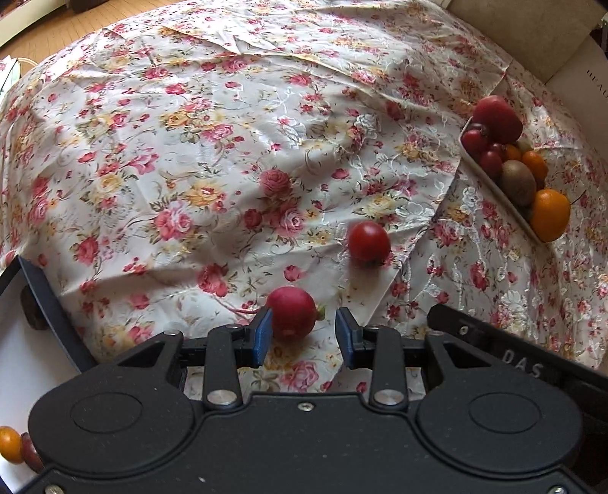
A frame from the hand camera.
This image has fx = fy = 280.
Out of the surface at (168, 144) and the surface at (342, 29), which is closer in? Answer in JSON.
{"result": "surface at (168, 144)"}
Please compute the straight-line distance between the surface at (172, 188) and the surface at (113, 335). Measure in millimetres. Answer in JSON.
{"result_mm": 116}
Which one is less deep in the scene, the surface at (325, 327) or the surface at (284, 59)? Answer in JSON.
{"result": "surface at (325, 327)"}
